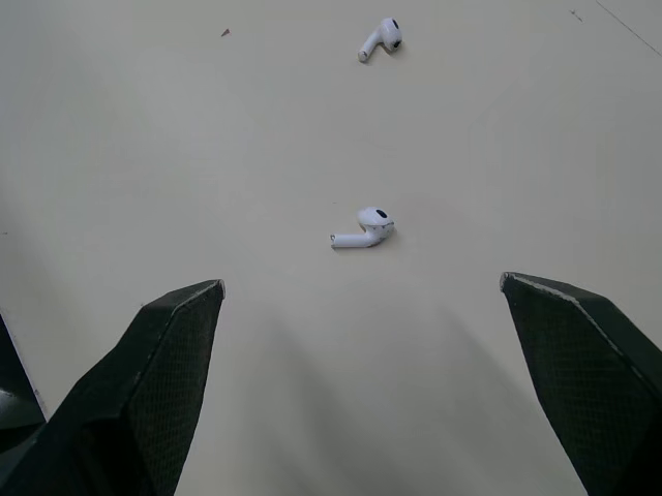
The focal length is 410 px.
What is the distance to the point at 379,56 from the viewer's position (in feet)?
0.78

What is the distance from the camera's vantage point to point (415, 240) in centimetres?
19.1

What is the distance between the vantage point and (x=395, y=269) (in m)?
0.18

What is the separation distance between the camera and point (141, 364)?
0.203 ft

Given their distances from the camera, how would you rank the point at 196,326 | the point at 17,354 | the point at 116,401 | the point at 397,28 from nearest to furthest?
the point at 116,401, the point at 196,326, the point at 17,354, the point at 397,28

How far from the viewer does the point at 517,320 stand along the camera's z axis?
9.7cm

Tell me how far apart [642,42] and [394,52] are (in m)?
0.17

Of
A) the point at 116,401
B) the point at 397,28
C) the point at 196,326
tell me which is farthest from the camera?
the point at 397,28

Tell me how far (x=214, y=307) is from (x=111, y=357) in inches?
1.40

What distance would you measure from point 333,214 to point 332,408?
8.9 centimetres

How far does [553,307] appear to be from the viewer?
8.0 cm

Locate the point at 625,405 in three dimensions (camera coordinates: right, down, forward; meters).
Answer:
(0.045, 0.023, 0.061)

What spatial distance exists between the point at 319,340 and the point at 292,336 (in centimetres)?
1.1

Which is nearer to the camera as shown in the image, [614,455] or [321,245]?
[614,455]

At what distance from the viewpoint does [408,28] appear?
247 mm

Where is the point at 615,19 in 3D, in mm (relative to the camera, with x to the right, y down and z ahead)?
(193, -160, 269)

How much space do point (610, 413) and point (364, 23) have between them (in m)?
0.25

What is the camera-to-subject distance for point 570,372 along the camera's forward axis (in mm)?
75

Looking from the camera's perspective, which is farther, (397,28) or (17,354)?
(397,28)

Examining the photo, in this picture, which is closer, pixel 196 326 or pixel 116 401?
pixel 116 401

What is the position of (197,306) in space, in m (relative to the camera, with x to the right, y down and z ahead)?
(-0.029, 0.011, 0.085)

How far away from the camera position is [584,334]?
7.0 centimetres
